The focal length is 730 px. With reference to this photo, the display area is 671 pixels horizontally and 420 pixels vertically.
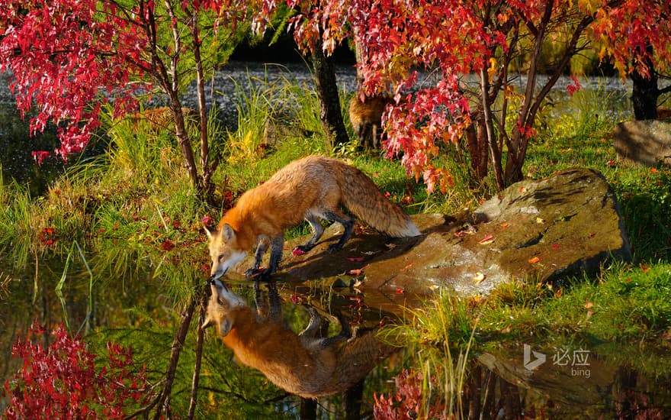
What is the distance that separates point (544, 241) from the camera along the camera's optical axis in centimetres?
690

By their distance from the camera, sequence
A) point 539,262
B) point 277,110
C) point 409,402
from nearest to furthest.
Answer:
point 409,402
point 539,262
point 277,110

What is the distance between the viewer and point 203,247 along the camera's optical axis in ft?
30.0

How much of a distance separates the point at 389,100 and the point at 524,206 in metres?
5.00

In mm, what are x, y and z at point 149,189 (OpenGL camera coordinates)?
(-2673, 291, -10562)

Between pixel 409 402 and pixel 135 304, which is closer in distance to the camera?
pixel 409 402

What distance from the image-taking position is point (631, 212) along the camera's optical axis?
7.94 m

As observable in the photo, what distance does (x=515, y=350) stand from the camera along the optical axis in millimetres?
5449

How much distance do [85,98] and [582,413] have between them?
6.06m

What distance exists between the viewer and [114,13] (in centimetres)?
810

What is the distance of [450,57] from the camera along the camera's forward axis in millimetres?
6473

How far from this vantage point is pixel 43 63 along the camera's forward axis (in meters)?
7.66

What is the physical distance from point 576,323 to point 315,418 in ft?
8.01

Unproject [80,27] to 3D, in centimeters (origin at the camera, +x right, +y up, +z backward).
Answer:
(-305, 219, -879)

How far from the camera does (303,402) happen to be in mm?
4793

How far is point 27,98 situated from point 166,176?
340 cm

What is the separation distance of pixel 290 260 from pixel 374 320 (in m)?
2.10

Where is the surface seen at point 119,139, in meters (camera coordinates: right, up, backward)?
(-3.37, 1.10, -11.43)

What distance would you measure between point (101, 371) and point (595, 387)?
11.4 feet

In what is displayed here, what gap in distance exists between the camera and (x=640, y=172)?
9.18 m

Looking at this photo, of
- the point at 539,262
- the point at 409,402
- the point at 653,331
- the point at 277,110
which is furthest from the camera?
the point at 277,110

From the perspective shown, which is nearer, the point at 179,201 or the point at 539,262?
the point at 539,262

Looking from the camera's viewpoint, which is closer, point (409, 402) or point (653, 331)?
point (409, 402)
